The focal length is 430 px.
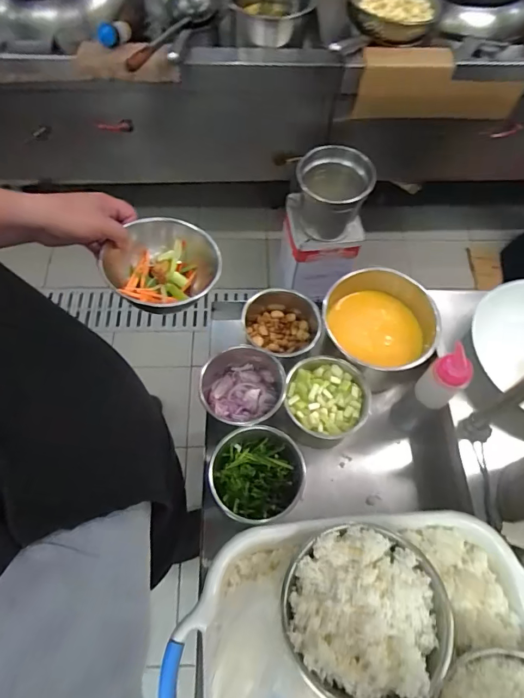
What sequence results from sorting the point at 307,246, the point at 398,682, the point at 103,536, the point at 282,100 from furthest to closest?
the point at 307,246, the point at 282,100, the point at 398,682, the point at 103,536

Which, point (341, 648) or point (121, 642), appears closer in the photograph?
point (121, 642)

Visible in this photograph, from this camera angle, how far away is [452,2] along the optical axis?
137.5 centimetres

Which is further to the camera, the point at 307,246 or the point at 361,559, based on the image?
the point at 307,246

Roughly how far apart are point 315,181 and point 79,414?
1269mm

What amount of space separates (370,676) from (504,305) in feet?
1.986

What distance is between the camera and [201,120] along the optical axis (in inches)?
55.45

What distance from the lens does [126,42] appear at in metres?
1.236

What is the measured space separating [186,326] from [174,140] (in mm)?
699

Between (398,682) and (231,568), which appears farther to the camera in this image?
(231,568)

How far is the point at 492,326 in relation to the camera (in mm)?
772

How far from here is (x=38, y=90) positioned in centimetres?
127.1

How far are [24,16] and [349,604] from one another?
6.006ft

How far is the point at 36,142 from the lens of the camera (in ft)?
4.619

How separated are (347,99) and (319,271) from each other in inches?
23.58

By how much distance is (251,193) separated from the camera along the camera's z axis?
81.54 inches

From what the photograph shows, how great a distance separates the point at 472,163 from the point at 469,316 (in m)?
1.092

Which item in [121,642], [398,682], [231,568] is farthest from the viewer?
[231,568]

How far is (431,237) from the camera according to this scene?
212.7 cm

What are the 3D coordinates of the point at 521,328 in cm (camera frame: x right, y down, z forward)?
(44.8, -3.5, 75.1)

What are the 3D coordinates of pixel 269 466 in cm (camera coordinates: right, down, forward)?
(1.1, 18.2, 67.3)

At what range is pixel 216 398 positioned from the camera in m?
0.750

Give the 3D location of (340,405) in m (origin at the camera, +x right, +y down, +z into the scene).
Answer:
(0.129, 0.094, 0.714)
